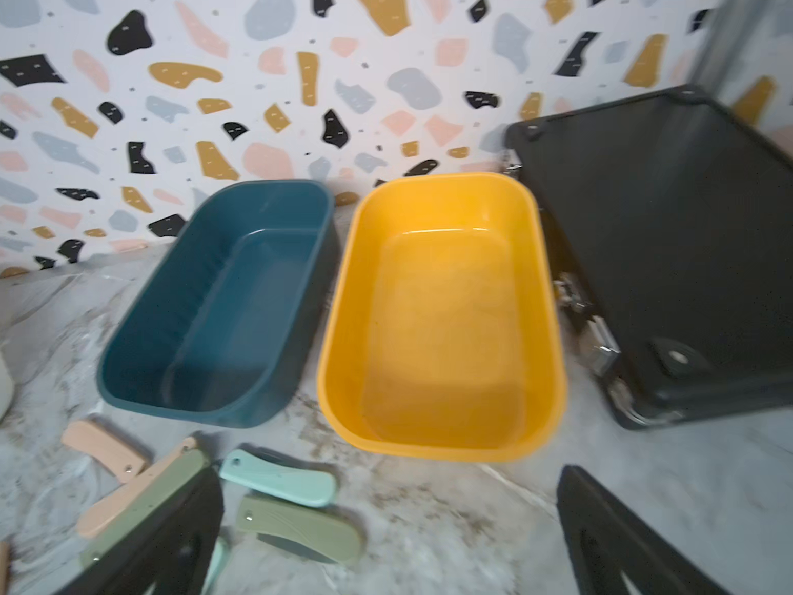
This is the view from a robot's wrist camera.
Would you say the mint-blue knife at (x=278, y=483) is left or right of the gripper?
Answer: Left
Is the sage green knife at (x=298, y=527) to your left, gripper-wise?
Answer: Yes
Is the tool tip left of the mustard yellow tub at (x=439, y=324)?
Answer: Yes
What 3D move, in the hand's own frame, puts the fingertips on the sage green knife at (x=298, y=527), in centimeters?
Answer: Left: 6.7 cm, down: 16.0 cm and forward: 8.4 cm
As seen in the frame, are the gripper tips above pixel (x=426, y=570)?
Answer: Yes
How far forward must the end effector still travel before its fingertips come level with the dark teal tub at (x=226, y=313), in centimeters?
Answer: Approximately 25.5 cm
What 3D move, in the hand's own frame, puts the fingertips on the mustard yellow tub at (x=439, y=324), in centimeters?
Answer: Right: 4.1 cm, down: 8.2 cm and forward: 20.9 cm
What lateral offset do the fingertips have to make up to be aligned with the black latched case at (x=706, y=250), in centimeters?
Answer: Right: 22.7 cm
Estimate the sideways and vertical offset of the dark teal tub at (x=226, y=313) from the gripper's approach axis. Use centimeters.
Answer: Left: 17.8 cm and down: 9.8 cm
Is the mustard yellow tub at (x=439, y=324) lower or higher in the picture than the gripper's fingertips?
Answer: Higher
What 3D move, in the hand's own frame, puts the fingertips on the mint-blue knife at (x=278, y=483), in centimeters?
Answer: Left: 8.7 cm, down: 15.1 cm and forward: 10.9 cm
